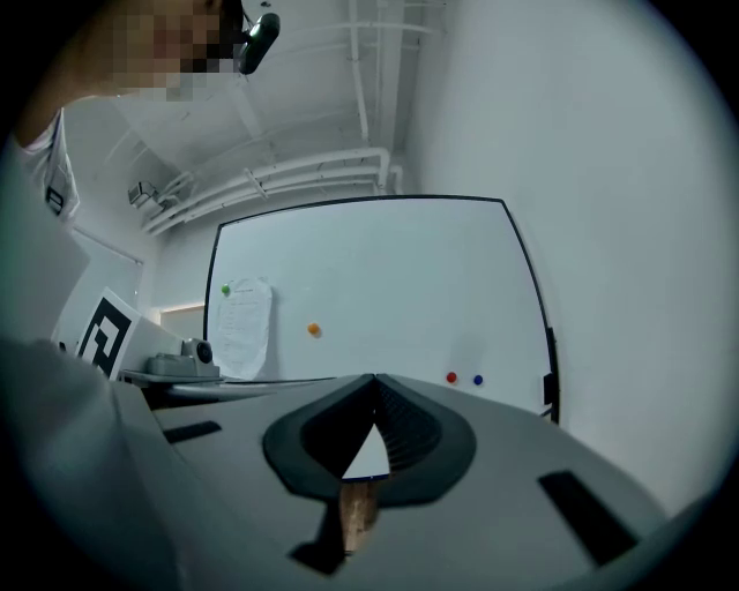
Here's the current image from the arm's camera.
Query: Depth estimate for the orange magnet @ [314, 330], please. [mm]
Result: 447 millimetres
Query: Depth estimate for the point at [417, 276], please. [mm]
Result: 506 millimetres
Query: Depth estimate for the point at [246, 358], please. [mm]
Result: 407 millimetres
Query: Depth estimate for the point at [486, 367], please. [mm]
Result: 445 millimetres
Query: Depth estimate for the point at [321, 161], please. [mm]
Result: 1358 millimetres
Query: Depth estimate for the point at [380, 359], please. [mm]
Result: 442 millimetres
